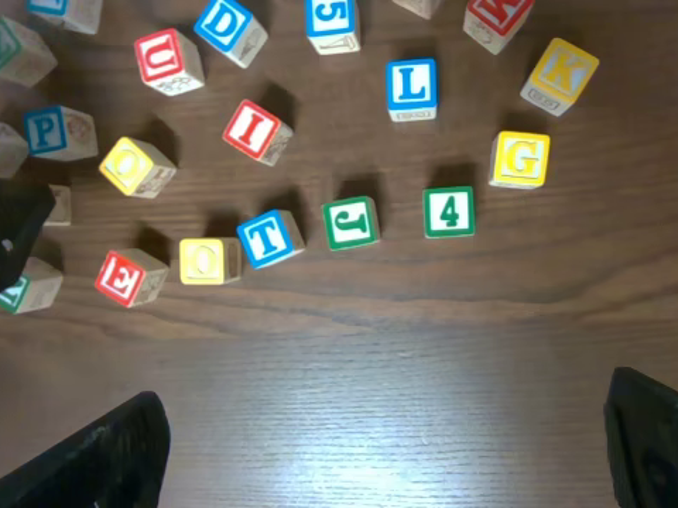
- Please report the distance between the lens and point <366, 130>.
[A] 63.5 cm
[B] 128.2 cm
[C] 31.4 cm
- C
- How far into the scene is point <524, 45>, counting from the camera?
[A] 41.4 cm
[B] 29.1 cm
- B
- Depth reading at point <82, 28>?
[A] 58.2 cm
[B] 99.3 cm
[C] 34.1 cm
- C
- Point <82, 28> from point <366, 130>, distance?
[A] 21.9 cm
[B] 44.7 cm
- A
